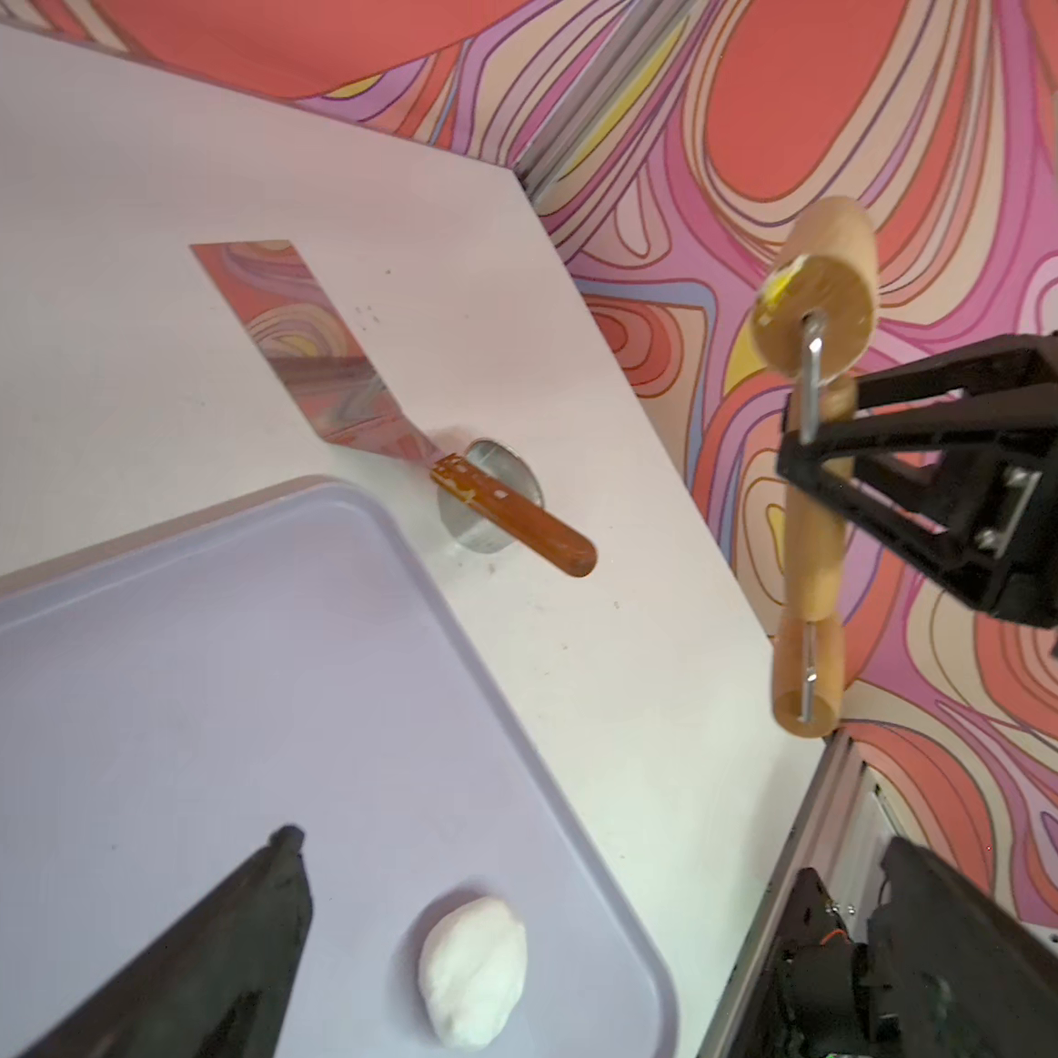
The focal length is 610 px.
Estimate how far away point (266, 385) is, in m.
0.365
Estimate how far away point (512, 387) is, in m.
0.531
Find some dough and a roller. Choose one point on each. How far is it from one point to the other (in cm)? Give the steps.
Dough: pixel (472, 949), depth ~ 29.3 cm
Roller: pixel (812, 316), depth ~ 15.3 cm
Offset in the image plane ~ 26.2 cm
Depth offset = 29.3 - 15.3 = 14.0 cm
Straight-line distance = sqrt(offset in the image plane**2 + depth offset**2) = sqrt(26.2**2 + 14.0**2) = 29.7 cm
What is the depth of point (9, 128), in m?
0.324
